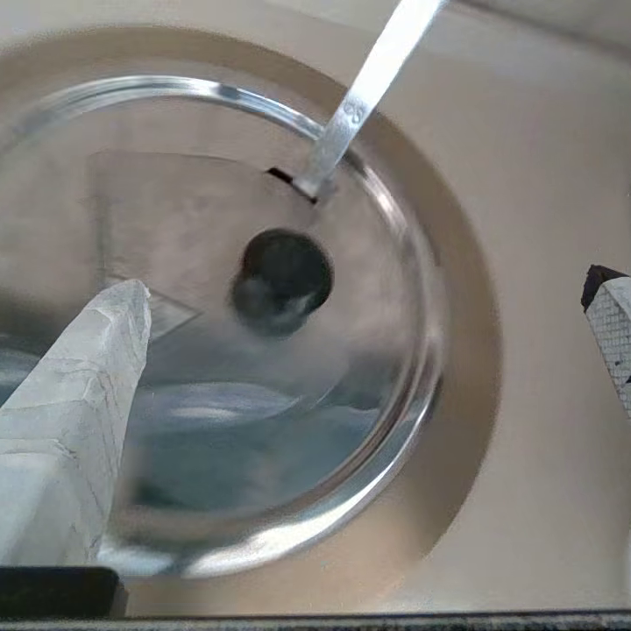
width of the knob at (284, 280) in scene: 4.1 centimetres
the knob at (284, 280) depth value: 25.6 centimetres
